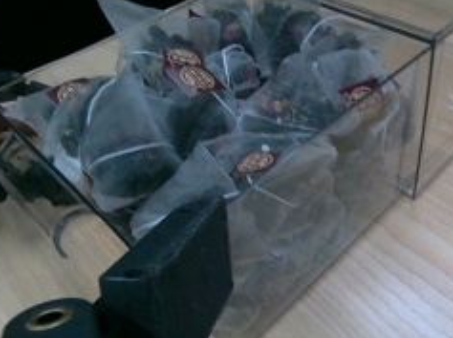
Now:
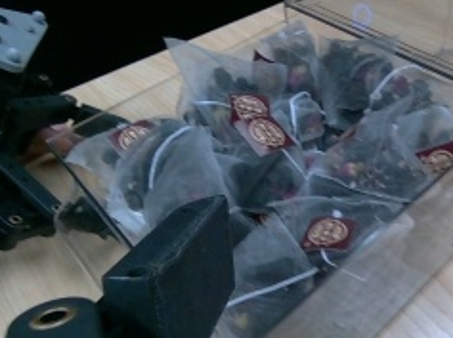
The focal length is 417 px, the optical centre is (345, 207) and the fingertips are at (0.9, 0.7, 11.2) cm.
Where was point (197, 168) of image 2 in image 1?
[129, 110]
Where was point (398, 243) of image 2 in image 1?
[325, 172]
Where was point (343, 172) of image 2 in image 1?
[270, 110]
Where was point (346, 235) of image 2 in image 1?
[271, 163]
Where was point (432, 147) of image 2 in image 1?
[354, 85]
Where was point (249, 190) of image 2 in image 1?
[183, 132]
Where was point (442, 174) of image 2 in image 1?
[359, 104]
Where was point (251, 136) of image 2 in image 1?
[181, 80]
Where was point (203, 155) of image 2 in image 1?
[134, 98]
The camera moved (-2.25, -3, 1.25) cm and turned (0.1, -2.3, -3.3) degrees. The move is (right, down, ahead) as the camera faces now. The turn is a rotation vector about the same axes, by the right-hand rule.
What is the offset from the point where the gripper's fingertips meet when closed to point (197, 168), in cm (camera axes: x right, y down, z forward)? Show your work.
Same point in image 1: (129, 110)
Lens distortion: small
Corrected for the turn = (129, 110) rotated by (-0.1, 2.3, 3.3) degrees = (156, 101)
Parallax in y = 101 - 168 = -67 px
Pixels from centre = 101 - 207 = -106 px
Depth = (focal length × move down - pixels from centre × move ahead) / parallax = (417 × (-3) - (-106) × 1.25) / (-67) = (-1251 - (-132.5)) / (-67) = -1118.5 / (-67) = 16.7 cm
Right of the camera = (x - centre x) × depth / focal length = (197 - 345) × 16.7 / 417 = -5.9 cm
Down from the camera = (y - centre y) × depth / focal length = (168 - 207) × 16.7 / 417 = -1.6 cm
Offset = (right, down, depth) - fingertips = (-5.9, -1.6, 16.7) - (0.9, 0.7, 11.2) = (-6.8, -2.3, 5.5) cm
Would closing now pinch that exact spot? no
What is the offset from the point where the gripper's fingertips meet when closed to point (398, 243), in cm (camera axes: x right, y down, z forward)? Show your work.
Same point in image 1: (325, 172)
Lens distortion: small
Corrected for the turn = (325, 172) rotated by (-0.1, 2.3, 3.3) degrees = (344, 172)
Parallax in y = 172 - 243 = -71 px
Pixels from centre = 172 - 207 = -35 px
Depth = (focal length × move down - pixels from centre × move ahead) / parallax = (417 × (-3) - (-35) × 1.25) / (-71) = (-1251 - (-43.75)) / (-71) = -1207.25 / (-71) = 17.0 cm
Right of the camera = (x - centre x) × depth / focal length = (398 - 345) × 17.0 / 417 = 2.2 cm
Down from the camera = (y - centre y) × depth / focal length = (243 - 207) × 17.0 / 417 = 1.5 cm
Offset = (right, down, depth) - fingertips = (2.2, 1.5, 17.0) - (0.9, 0.7, 11.2) = (1.3, 0.8, 5.8) cm
Would closing now pinch that exact spot? no
